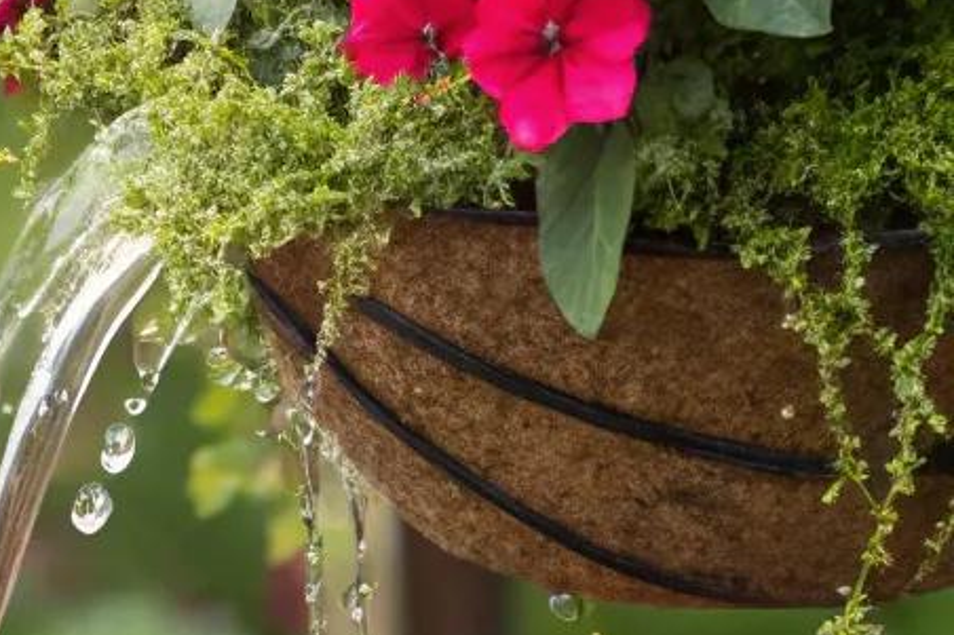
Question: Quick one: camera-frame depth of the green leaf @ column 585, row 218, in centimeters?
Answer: 113.8cm, roughly.

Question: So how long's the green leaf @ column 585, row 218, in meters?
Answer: Maybe 0.044m.

